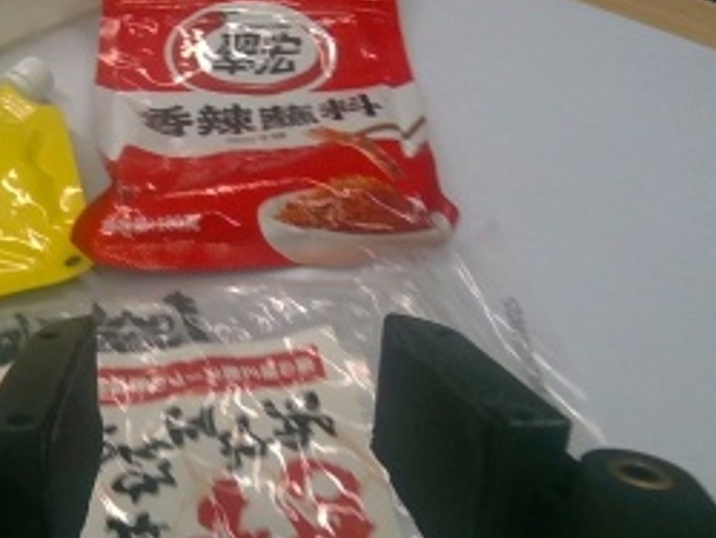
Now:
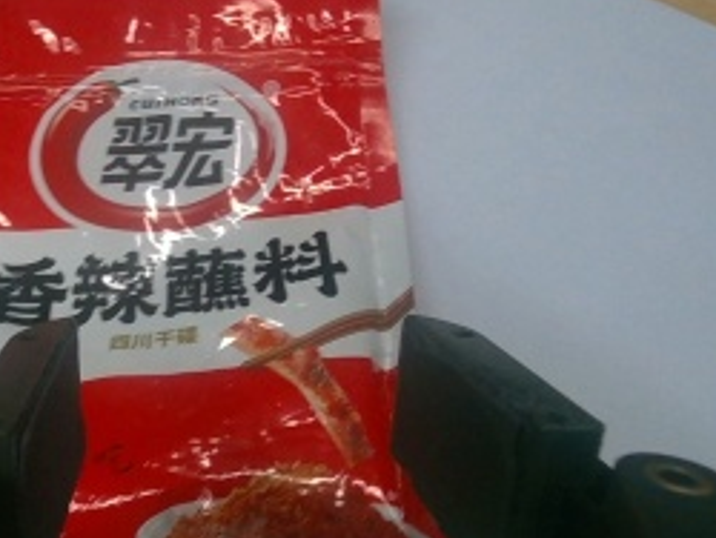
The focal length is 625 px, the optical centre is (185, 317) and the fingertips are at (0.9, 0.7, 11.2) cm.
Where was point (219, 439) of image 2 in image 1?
[304, 170]
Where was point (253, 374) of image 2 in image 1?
[326, 146]
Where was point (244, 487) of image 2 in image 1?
[327, 185]
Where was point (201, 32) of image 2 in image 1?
out of view
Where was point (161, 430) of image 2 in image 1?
[266, 168]
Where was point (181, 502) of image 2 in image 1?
[287, 191]
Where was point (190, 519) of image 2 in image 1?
[292, 204]
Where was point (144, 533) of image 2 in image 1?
[263, 210]
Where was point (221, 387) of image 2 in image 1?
[305, 151]
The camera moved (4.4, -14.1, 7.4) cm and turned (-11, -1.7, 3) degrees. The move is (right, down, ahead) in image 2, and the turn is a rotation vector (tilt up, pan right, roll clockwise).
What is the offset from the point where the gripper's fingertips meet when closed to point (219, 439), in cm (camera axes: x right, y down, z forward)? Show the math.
Same point in image 1: (304, 170)
Lens distortion: small
Corrected for the turn = (304, 170) rotated by (11, 1.7, -3) degrees = (321, 27)
Disparity in y = 27 - 439 = -412 px
Pixels from centre = 27 - 317 = -290 px
Depth = (focal length × move down - pixels from centre × move ahead) / disparity = (625 × (-14.1) - (-290) × 7.4) / (-412) = (-8812.5 - (-2146)) / (-412) = -6666.5 / (-412) = 16.2 cm
Right of the camera = (x - centre x) × depth / focal length = (219 - 185) × 16.2 / 625 = 0.9 cm
Down from the camera = (y - centre y) × depth / focal length = (439 - 317) × 16.2 / 625 = 3.2 cm
Offset = (right, down, depth) - fingertips = (0.9, 3.2, 16.2) - (0.9, 0.7, 11.2) = (0.0, 2.5, 5.0) cm
Between the fingers? no
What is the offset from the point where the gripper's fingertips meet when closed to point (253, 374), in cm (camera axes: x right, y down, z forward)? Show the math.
Same point in image 1: (326, 146)
Lens distortion: small
Corrected for the turn = (326, 146) rotated by (11, 1.7, -3) degrees = (344, -2)
Disparity in y = -2 - 374 = -376 px
Pixels from centre = -2 - 317 = -319 px
Depth = (focal length × move down - pixels from centre × move ahead) / disparity = (625 × (-14.1) - (-319) × 7.4) / (-376) = (-8812.5 - (-2360.6)) / (-376) = -6451.9 / (-376) = 17.2 cm
Right of the camera = (x - centre x) × depth / focal length = (253 - 185) × 17.2 / 625 = 1.9 cm
Down from the camera = (y - centre y) × depth / focal length = (374 - 317) × 17.2 / 625 = 1.6 cm
Offset = (right, down, depth) - fingertips = (1.9, 1.6, 17.2) - (0.9, 0.7, 11.2) = (1.0, 0.9, 6.0) cm
Between the fingers? no
